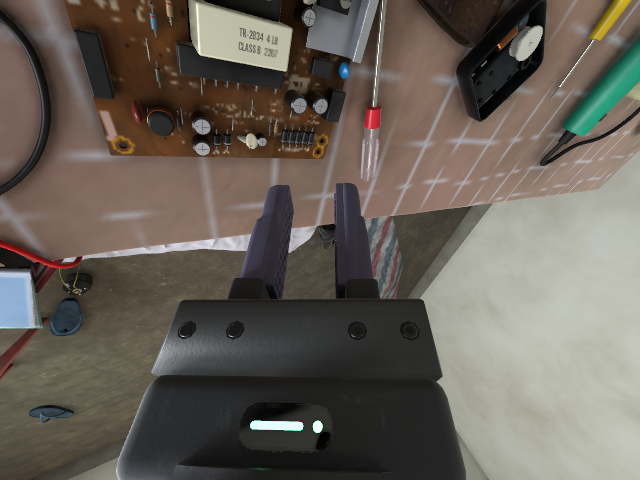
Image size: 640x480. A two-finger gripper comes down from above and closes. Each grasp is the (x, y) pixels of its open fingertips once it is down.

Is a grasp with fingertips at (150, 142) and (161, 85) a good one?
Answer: Yes

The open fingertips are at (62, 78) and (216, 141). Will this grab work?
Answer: No

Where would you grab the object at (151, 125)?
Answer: [[150, 147], [155, 77]]

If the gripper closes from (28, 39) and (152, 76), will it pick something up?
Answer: Yes

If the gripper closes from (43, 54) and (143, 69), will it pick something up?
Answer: Yes

